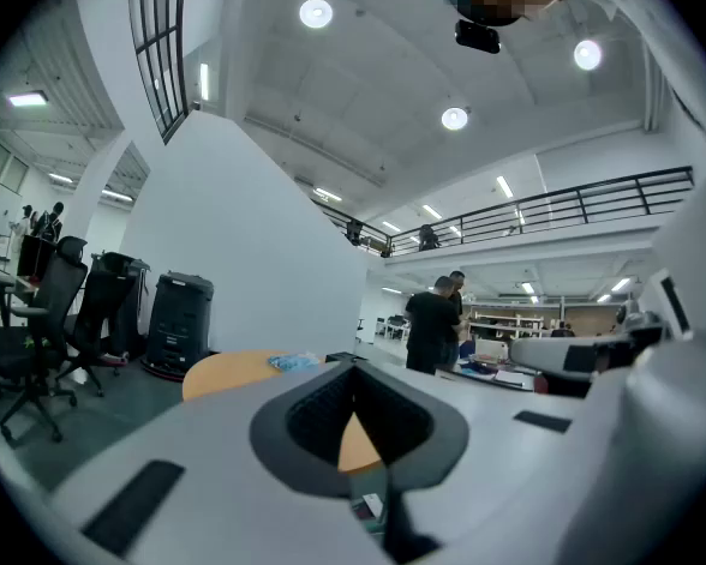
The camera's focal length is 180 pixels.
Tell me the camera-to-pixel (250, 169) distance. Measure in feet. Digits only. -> 7.1
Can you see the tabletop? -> yep
